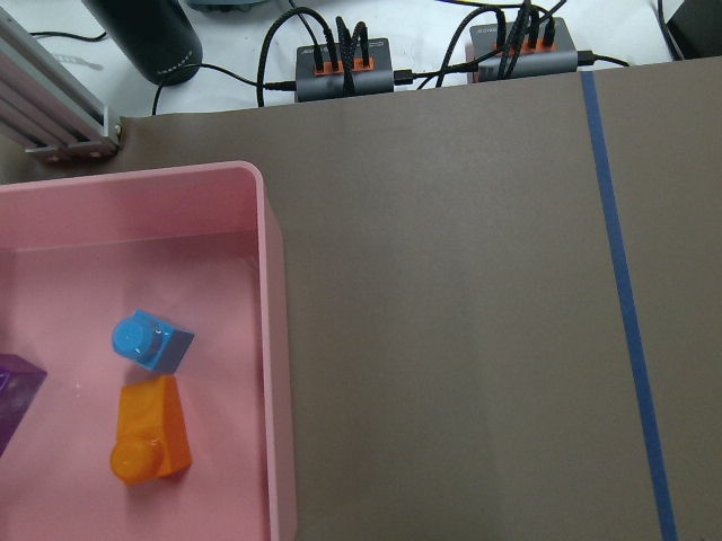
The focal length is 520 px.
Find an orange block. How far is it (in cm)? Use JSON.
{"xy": [151, 450], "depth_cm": 31.9}
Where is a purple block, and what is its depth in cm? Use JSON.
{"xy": [20, 378], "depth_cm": 35.9}
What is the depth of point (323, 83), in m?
0.51
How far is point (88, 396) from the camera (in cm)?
37.9
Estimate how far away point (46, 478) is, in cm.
36.8
